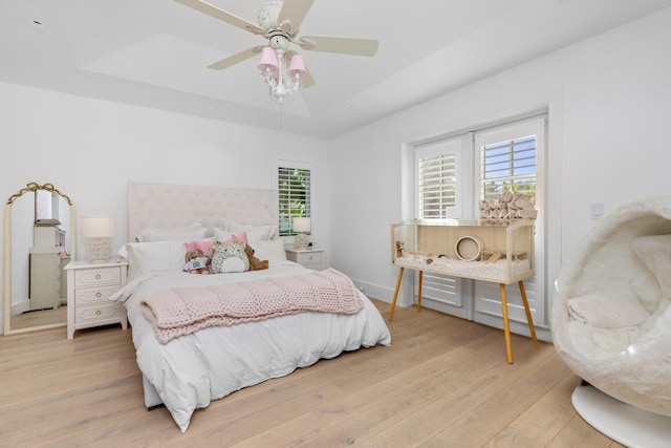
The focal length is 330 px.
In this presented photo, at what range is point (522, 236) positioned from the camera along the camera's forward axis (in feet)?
9.21

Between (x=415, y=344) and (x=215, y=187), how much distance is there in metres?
3.09

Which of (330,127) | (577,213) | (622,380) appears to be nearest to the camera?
(622,380)

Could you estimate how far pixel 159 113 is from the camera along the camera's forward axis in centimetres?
395

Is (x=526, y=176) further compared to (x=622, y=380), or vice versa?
(x=526, y=176)

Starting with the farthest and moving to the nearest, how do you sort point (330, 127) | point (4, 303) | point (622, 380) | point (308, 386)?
point (330, 127) → point (4, 303) → point (308, 386) → point (622, 380)

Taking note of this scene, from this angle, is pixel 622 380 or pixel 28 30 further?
pixel 28 30

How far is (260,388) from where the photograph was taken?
7.05 ft

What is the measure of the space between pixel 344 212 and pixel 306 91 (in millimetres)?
1931

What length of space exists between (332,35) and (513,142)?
1.94m

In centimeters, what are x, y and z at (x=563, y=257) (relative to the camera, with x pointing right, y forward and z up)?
(186, 265, -27)

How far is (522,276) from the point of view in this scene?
2.77m

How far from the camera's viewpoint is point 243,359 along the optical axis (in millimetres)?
2131

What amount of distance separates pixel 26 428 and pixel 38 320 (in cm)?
201

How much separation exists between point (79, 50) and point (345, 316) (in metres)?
3.12

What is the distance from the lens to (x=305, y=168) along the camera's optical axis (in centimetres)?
512

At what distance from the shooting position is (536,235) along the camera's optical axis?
2.95m

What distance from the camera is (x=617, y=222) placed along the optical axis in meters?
1.94

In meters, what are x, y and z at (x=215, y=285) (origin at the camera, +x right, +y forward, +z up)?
(-0.92, 2.49, -0.47)

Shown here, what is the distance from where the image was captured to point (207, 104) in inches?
148

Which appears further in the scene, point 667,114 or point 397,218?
point 397,218

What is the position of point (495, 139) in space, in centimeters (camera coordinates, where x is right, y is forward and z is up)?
(161, 327, 85)

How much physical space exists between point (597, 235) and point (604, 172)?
2.40 feet
